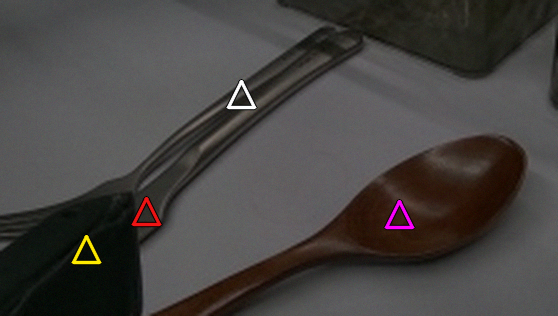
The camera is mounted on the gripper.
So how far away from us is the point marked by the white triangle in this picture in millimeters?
Around 264 mm.

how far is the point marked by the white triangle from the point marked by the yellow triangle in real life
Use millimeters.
Around 198 mm, point to point.

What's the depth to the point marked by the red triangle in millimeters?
It's roughly 218 mm from the lens.

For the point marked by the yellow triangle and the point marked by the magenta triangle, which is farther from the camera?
The point marked by the magenta triangle is further.

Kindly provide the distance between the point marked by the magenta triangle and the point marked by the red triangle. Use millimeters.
I'd say 101 mm.

